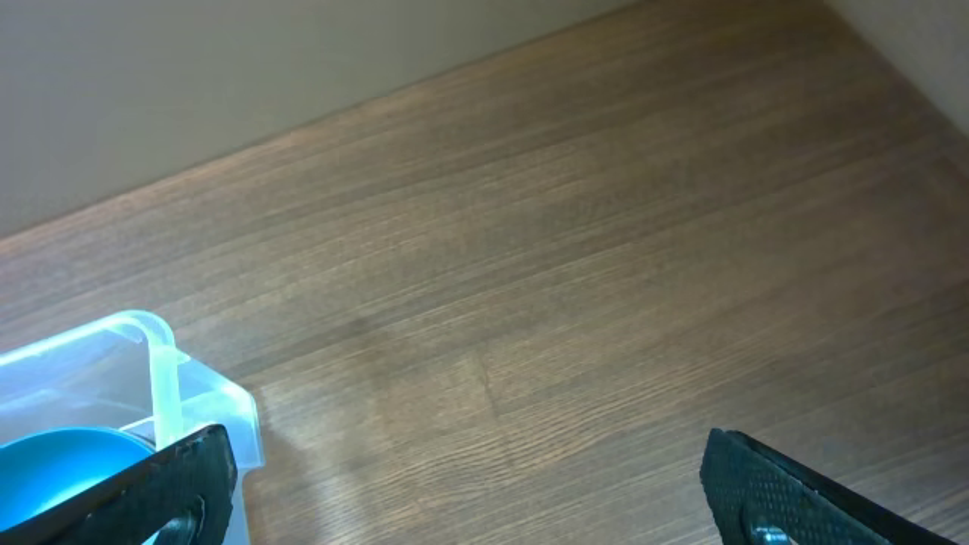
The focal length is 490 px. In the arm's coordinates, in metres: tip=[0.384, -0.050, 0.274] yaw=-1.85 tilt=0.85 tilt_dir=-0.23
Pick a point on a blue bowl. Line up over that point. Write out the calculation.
Blue bowl: at (58, 460)
Spot straight below the gripper: (500, 480)
Offset right in the picture ≈ -0.299 m
Offset up in the picture ≈ 0.007 m
Picture right, in the arm's axes = (cos(yaw), sin(yaw)) = (cos(-1.85), sin(-1.85)) = (-0.276, -0.961)
Picture up, in the arm's axes = (-sin(yaw), cos(yaw)) = (0.961, -0.276)
Move = offset right × picture right + offset up × picture up = -0.299 × (-0.276, -0.961) + 0.007 × (0.961, -0.276) = (0.089, 0.285) m
Goal = tip + move = (0.384, -0.050) + (0.089, 0.285) = (0.473, 0.235) m
Length of the move = √(0.089² + 0.285²) = 0.299 m
Lined up before the move (within 0.02 m)? 0.299 ≥ 0.02, so no
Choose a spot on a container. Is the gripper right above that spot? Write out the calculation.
Container: at (106, 376)
Spot straight below the gripper: (500, 480)
Offset right in the picture ≈ -0.256 m
Offset up in the picture ≈ 0.057 m
Picture right, in the arm's axes = (cos(yaw), sin(yaw)) = (cos(-1.85), sin(-1.85)) = (-0.276, -0.961)
Picture up, in the arm's axes = (-sin(yaw), cos(yaw)) = (0.961, -0.276)
Move = offset right × picture right + offset up × picture up = -0.256 × (-0.276, -0.961) + 0.057 × (0.961, -0.276) = (0.125, 0.230) m
Goal = tip + move = (0.384, -0.050) + (0.125, 0.230) = (0.509, 0.180) m
Length of the move = √(0.125² + 0.230²) = 0.262 m
Lined up (within 0.02 m)? 0.262 ≥ 0.02, so no
